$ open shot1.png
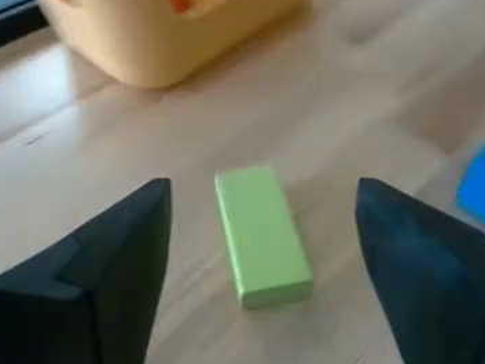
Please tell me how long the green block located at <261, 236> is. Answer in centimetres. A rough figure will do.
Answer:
6 centimeters
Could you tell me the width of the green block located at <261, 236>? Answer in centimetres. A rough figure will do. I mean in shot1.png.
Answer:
3 centimeters
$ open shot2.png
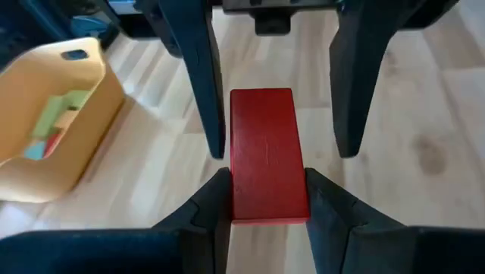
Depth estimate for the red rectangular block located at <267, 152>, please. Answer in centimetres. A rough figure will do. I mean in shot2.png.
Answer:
10 centimeters
